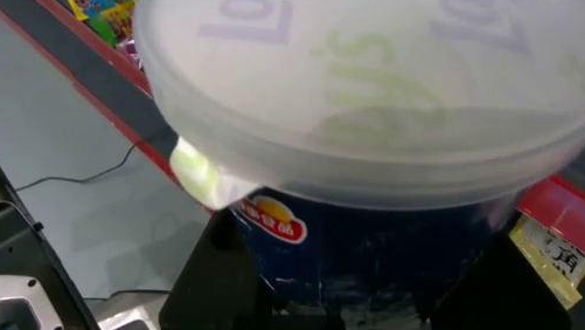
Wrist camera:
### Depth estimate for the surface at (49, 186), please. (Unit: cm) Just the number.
134

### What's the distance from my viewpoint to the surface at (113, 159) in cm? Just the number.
135

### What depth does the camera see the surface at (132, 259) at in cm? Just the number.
122

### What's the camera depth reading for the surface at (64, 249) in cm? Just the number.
125

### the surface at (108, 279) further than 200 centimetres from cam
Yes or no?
no

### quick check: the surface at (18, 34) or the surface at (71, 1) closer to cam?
surface at (71, 1)

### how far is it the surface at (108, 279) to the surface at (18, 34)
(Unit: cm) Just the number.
112

